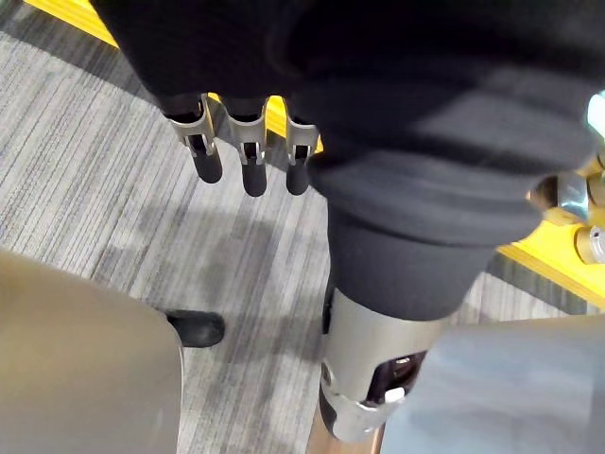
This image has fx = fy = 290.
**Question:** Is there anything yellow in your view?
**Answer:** Yes, there are yellow strips or edges in view.

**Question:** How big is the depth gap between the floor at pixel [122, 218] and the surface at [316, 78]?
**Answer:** 47.4 centimeters

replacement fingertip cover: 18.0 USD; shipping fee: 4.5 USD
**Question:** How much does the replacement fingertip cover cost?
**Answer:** The replacement fingertip cover costs 18.0 USD.

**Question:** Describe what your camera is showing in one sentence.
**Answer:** My view is mostly filled by a robotic hand with black and silver metallic fingers above a grey streaked floor, with bright yellow edges in the background.

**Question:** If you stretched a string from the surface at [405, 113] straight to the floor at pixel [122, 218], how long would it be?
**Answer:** 60.5 centimeters

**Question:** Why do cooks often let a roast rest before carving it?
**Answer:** Resting helps the meat hold on to its juices when it is carved.

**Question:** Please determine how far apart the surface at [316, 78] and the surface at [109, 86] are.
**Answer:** 69.7 centimeters

